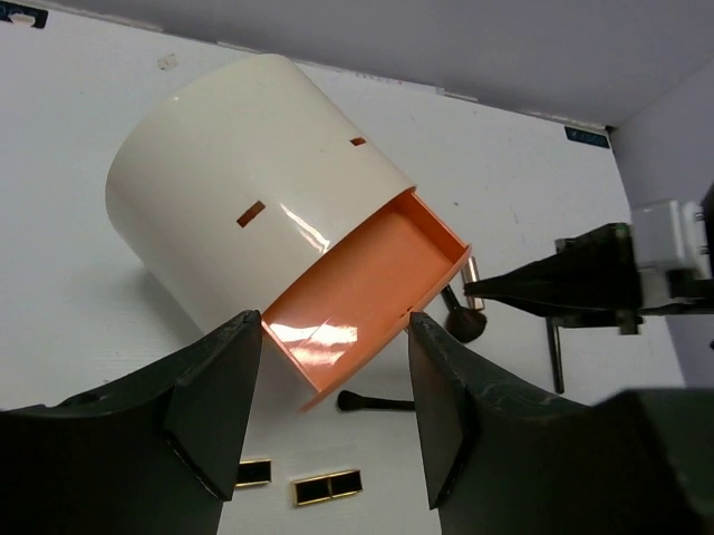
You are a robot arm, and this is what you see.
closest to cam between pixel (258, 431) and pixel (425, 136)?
pixel (258, 431)
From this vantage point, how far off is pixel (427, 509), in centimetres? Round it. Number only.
51
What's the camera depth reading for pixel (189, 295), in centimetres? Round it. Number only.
36
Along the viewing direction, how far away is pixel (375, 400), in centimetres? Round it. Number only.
53
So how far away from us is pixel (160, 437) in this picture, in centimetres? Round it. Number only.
7
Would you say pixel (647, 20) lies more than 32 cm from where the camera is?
yes
